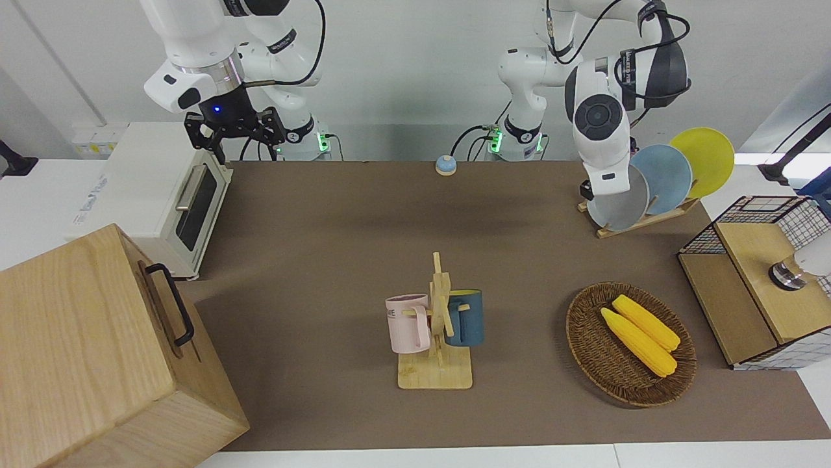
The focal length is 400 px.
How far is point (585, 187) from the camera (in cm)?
85.8
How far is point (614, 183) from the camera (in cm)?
74.5
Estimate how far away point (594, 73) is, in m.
0.671
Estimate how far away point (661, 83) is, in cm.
62.9
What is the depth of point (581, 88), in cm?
67.3
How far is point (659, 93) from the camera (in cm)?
63.9
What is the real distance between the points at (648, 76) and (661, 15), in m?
0.123
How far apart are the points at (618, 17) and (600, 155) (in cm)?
29.0
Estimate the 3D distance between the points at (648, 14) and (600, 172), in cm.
27.2
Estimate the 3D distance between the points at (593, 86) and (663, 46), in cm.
11.9
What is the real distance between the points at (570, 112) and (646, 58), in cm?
13.4
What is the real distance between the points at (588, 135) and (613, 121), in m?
0.040
